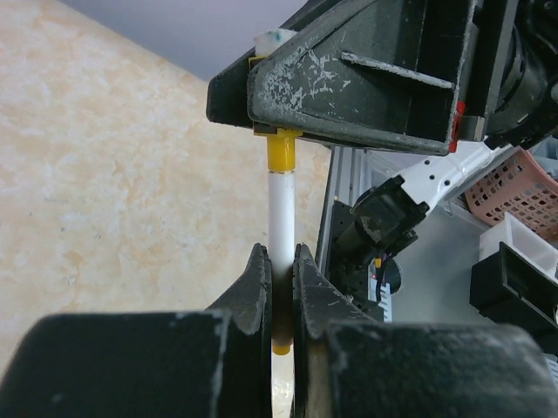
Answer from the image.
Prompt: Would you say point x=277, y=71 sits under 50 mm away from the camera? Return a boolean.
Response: false

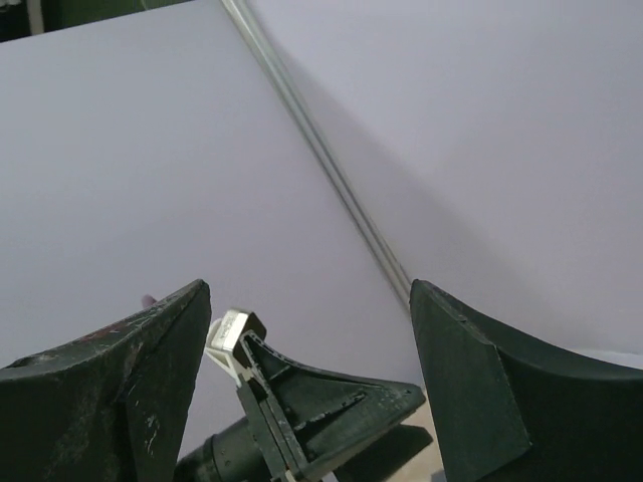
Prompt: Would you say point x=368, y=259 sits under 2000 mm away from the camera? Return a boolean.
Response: true

